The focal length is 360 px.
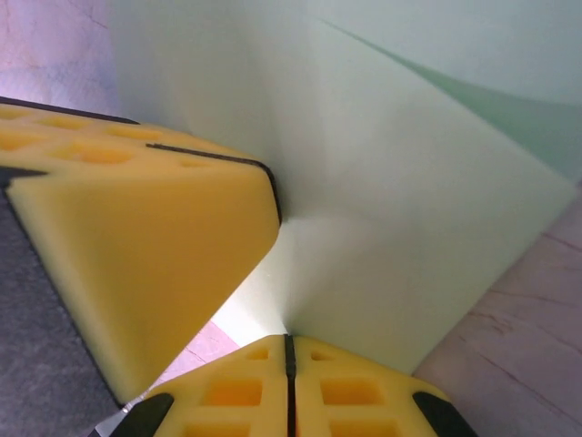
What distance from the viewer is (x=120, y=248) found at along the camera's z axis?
46 millimetres

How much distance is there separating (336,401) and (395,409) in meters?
0.02

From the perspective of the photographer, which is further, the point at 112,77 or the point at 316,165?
the point at 112,77

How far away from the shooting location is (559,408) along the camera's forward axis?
5.2 centimetres

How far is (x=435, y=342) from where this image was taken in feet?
0.20

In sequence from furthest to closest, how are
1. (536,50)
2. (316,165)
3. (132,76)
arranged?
1. (132,76)
2. (316,165)
3. (536,50)

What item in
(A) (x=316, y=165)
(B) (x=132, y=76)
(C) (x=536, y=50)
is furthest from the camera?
(B) (x=132, y=76)

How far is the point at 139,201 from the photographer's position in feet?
0.15

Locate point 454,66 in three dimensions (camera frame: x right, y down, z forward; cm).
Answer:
(2.0, -1.8, 4.2)

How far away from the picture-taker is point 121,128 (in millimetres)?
73

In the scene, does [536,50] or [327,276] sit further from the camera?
[327,276]

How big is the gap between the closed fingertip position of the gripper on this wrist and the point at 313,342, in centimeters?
1.2

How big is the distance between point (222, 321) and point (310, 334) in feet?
0.13

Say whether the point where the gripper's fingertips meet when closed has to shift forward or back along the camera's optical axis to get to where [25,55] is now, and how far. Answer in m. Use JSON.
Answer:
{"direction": "forward", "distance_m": 0.037}

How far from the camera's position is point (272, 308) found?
0.09 metres

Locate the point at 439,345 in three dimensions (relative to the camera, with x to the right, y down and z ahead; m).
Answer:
(0.027, 0.022, 0.062)

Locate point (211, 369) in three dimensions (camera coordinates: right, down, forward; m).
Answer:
(-0.015, 0.030, 0.072)

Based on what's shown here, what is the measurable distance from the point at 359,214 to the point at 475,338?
0.088ft

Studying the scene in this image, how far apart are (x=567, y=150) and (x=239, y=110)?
2.06 inches

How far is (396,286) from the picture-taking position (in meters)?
0.06

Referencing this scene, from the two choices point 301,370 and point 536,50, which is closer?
point 536,50

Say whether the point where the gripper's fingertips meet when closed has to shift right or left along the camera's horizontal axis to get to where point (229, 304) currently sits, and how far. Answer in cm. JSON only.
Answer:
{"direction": "left", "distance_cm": 1.9}

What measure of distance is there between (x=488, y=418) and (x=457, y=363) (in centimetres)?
1.1

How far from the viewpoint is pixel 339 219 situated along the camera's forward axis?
2.55 inches

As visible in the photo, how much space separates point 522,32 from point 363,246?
0.124 ft

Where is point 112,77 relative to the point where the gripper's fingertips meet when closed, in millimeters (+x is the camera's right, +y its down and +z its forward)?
(-49, -74, 3)

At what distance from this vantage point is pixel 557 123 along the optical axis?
0.04 metres
